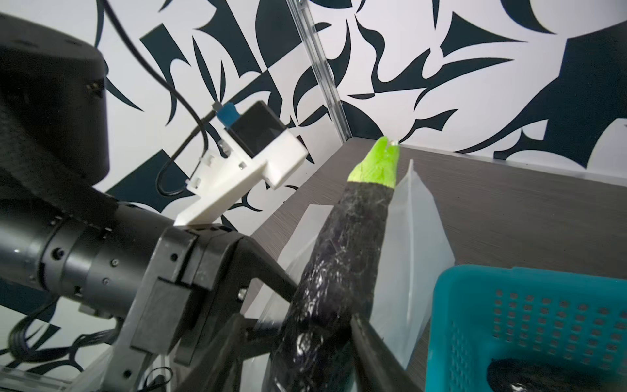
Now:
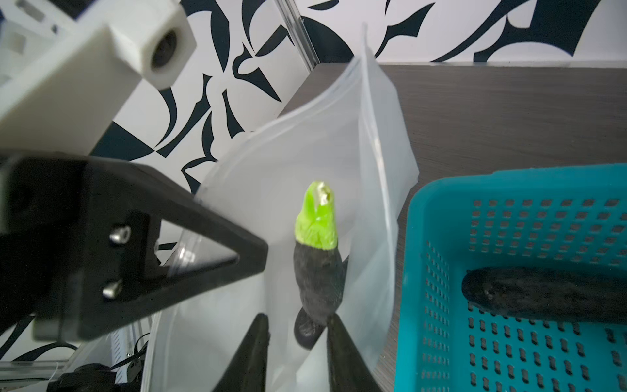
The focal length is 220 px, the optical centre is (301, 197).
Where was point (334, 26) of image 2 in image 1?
[368, 112]
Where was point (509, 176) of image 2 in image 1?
[527, 273]
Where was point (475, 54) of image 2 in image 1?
[495, 152]
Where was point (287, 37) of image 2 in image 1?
[326, 114]
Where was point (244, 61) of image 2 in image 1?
[289, 129]
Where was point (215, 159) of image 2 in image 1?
[251, 206]
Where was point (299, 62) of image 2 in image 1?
[334, 134]
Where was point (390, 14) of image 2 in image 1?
[418, 110]
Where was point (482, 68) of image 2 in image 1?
[502, 166]
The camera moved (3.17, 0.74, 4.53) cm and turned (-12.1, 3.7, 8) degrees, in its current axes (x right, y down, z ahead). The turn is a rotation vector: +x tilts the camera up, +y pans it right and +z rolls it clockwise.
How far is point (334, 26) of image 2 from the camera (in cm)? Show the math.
In image 1: (368, 112)
Lens distortion: small, but non-square pixels can throw off triangulation
Estimated depth ~ 53.6 cm
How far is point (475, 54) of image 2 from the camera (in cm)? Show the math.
In image 1: (495, 152)
Lens distortion: small, but non-square pixels can throw off triangulation
Estimated depth ~ 38.8 cm
